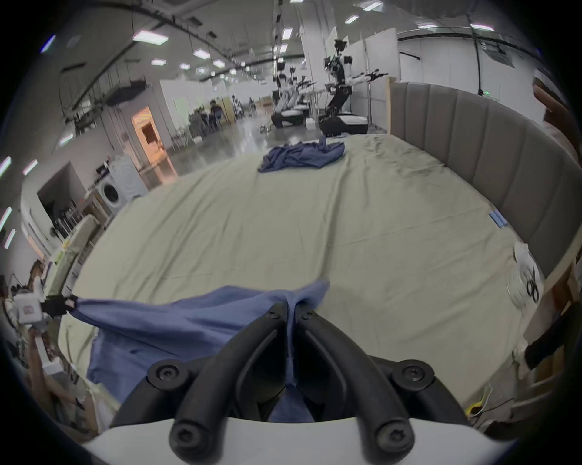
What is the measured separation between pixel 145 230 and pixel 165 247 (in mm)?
241

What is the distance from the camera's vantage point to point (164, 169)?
11.736 ft

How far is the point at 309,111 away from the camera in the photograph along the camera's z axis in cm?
345.8

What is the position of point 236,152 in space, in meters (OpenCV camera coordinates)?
(-0.951, -1.417, 2.738)

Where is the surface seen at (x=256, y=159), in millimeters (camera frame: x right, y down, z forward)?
(-168, -363, 789)

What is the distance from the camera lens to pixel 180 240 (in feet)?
1.45

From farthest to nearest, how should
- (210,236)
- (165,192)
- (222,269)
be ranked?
(165,192) > (210,236) > (222,269)

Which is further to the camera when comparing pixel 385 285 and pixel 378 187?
pixel 378 187

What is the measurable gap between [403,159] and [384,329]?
26.31 inches

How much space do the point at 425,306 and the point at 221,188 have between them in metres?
0.71

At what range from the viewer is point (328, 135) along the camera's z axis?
7.070 feet

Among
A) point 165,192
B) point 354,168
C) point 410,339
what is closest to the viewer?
point 410,339

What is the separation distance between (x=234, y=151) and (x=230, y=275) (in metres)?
3.13

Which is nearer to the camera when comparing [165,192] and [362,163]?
[362,163]

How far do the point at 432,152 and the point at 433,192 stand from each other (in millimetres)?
362

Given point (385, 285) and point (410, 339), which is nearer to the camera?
point (410, 339)

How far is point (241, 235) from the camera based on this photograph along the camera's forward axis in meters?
0.41

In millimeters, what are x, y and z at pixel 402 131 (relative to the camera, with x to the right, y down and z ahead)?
(623, -571, 725)

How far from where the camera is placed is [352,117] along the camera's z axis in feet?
6.44

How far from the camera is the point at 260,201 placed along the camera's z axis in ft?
1.66

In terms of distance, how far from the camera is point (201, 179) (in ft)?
2.50

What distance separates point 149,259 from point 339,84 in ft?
9.02

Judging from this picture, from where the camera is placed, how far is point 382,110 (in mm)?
2120
